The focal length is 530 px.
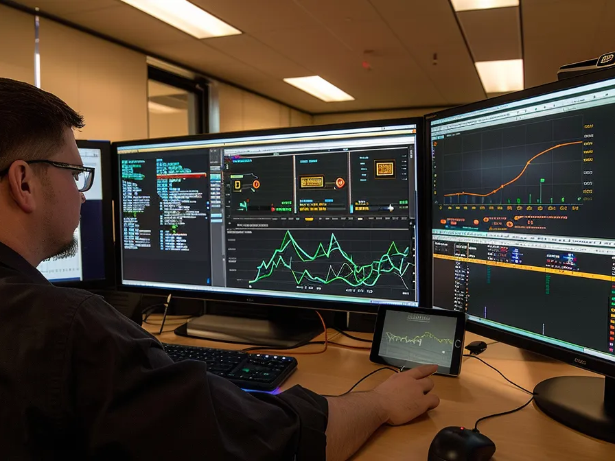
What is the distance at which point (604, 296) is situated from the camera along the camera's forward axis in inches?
33.1

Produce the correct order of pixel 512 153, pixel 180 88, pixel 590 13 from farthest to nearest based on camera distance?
pixel 180 88 → pixel 590 13 → pixel 512 153

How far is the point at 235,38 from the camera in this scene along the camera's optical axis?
192 inches

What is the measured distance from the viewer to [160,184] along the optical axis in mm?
1413

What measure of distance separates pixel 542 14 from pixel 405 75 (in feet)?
7.79

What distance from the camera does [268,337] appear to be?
1.35 meters

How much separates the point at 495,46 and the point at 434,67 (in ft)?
3.21

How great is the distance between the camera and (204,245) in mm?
1379

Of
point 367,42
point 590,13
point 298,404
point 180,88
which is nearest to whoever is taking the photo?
point 298,404

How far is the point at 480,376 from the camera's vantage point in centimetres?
110

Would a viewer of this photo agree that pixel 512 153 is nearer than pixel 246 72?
Yes

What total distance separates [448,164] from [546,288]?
31cm

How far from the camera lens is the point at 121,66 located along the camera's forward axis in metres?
4.88

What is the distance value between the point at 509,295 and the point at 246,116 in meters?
6.75

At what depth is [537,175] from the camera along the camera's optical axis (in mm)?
915

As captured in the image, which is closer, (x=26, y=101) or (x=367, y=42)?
(x=26, y=101)

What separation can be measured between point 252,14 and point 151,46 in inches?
54.2

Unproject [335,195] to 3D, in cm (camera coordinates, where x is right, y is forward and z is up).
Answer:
(6, 125, 8)

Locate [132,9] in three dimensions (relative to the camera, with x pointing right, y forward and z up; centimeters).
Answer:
(-136, 405, 171)

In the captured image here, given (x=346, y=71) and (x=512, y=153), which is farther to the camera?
(x=346, y=71)

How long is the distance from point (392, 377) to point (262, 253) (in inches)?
19.7

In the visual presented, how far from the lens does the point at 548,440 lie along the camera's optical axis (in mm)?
810

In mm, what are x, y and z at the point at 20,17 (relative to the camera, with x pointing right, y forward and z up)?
(-2156, 3892, 1600)
